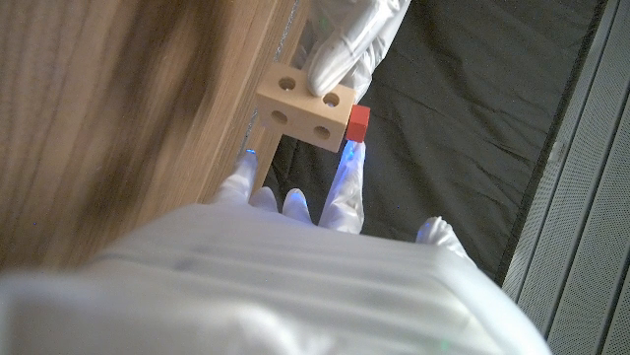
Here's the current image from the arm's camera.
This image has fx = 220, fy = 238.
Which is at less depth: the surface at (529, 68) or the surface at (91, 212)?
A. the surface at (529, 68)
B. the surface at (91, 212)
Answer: B
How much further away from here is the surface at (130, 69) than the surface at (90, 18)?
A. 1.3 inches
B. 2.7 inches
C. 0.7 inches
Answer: A
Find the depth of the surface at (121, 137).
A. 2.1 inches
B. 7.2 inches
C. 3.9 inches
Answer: B
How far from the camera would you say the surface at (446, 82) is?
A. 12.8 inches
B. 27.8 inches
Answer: B
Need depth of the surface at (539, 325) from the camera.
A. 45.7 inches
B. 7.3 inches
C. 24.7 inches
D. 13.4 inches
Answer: A
